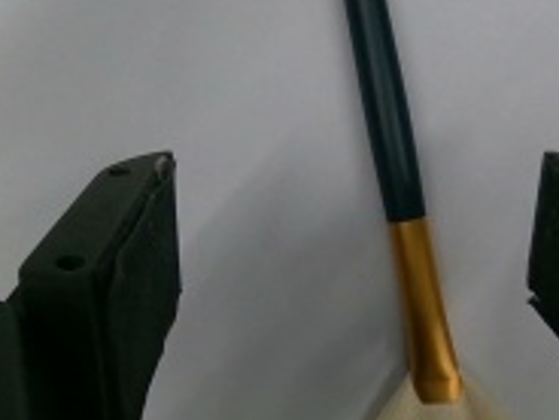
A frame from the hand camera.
What is the depth value of the fan brush at column 414, row 324?

approximately 12.4 cm

i need the depth for the point at column 238, row 266

approximately 12.9 cm

how far is the fan brush at column 414, row 324 from the point at column 238, row 266 in real life

approximately 3.5 cm

How much distance separates the camera from the point at column 274, row 315?

approximately 13.0 cm

I'd like the distance from the camera to the point at column 293, row 397.

approximately 13.1 cm

